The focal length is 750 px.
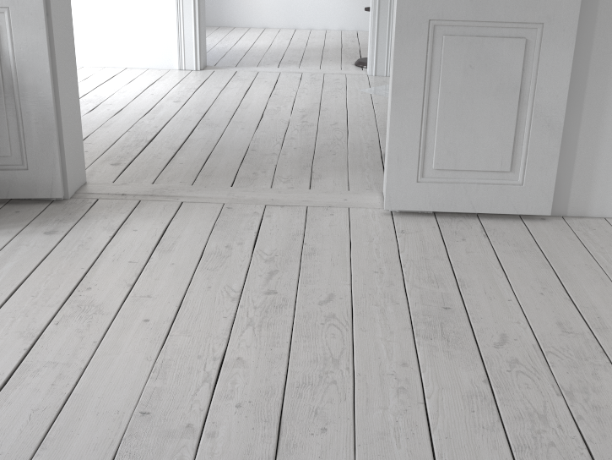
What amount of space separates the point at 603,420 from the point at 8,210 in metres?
2.29

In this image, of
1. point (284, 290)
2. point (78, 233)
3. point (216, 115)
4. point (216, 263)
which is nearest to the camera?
point (284, 290)

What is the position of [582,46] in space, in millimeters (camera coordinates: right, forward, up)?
(1042, 2788, 690)

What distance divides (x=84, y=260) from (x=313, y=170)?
132 centimetres

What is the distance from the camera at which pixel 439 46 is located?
275cm

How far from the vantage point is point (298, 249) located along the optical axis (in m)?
2.68

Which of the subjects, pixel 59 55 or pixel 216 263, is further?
pixel 59 55

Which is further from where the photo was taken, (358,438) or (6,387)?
(6,387)

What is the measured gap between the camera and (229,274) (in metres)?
2.48

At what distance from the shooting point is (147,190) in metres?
3.21

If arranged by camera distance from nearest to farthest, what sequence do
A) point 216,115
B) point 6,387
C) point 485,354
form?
point 6,387
point 485,354
point 216,115

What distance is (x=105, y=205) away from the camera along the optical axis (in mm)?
3046

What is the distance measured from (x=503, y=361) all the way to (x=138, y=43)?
4647 mm

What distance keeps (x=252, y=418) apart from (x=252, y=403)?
6 centimetres

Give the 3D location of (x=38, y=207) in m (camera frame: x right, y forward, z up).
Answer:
(-1.07, 3.02, 0.09)

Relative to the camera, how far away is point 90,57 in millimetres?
5922

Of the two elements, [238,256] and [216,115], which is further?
[216,115]

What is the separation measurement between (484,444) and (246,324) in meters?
0.78

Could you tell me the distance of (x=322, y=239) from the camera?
2.77 metres

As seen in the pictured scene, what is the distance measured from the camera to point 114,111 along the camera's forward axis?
456 centimetres

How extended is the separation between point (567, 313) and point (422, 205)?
861mm

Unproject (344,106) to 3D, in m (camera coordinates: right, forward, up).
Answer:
(0.25, 4.82, 0.79)

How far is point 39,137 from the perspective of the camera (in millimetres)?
2951
